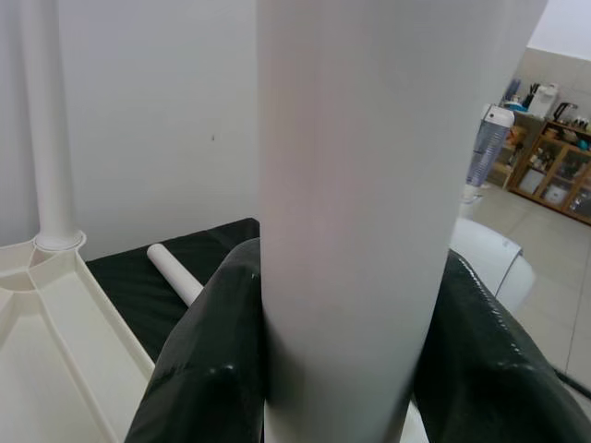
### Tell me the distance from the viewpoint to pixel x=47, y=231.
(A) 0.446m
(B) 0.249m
A

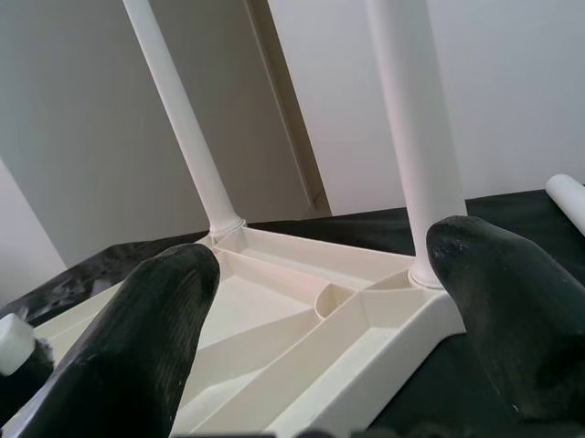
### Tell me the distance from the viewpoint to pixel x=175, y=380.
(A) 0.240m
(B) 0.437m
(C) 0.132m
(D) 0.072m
D

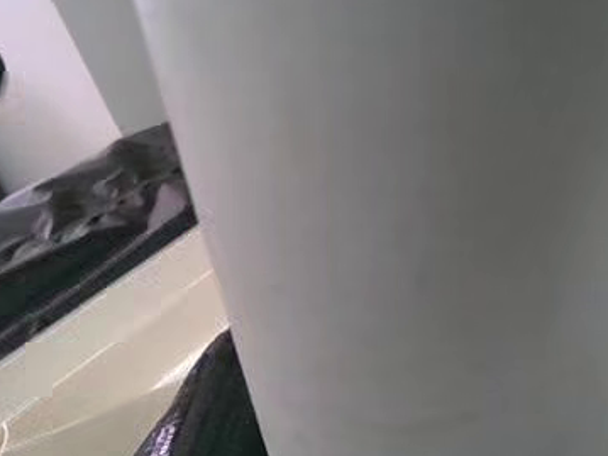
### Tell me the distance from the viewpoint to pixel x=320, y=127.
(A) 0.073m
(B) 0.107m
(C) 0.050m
C

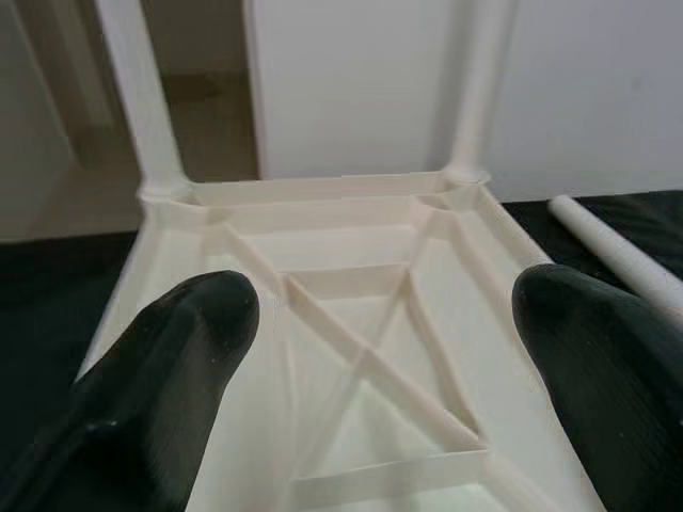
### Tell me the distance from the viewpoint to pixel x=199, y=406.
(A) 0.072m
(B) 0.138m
A

